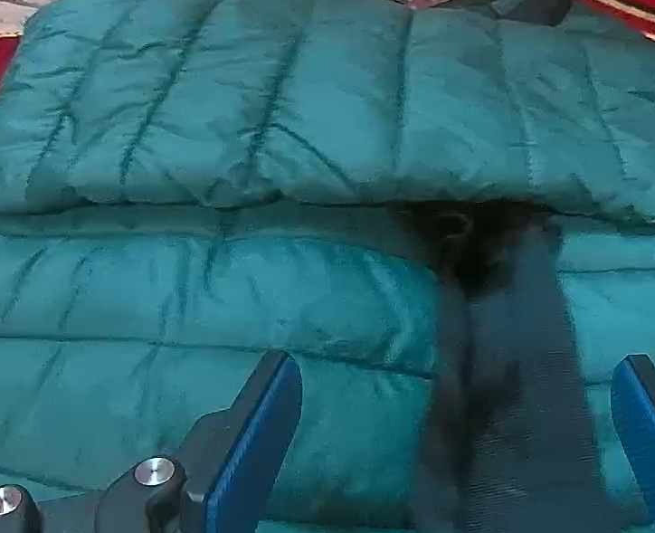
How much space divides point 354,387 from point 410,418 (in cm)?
1.8

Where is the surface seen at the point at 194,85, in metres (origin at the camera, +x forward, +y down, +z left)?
(0.216, -0.072, 0.057)

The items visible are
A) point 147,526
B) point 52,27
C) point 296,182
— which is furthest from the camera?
point 52,27

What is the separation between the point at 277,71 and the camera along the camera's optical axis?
0.219 metres

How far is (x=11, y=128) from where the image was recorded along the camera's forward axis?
0.698 feet

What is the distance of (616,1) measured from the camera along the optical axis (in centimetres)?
32.8

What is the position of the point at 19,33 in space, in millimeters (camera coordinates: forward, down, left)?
(363, -171, 252)

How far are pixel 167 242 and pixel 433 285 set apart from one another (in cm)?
9.3

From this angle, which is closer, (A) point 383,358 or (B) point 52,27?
(A) point 383,358

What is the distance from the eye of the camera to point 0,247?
0.190m

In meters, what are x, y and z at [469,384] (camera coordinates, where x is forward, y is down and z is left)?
(0.160, 0.035, -0.041)

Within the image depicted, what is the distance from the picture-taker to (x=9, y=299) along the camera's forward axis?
0.178 m

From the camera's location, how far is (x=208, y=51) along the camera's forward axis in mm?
229

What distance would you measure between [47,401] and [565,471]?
15.7 cm

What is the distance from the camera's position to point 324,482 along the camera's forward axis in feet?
0.460

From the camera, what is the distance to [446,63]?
223 millimetres

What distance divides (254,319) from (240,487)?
8.8 centimetres

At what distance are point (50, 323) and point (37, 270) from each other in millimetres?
23

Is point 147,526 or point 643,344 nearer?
point 147,526

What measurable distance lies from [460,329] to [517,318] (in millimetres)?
20

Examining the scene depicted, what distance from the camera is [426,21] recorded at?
0.827ft

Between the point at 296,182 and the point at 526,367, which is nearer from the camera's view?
the point at 526,367

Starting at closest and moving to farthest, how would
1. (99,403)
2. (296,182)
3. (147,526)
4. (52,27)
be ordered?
1. (147,526)
2. (99,403)
3. (296,182)
4. (52,27)
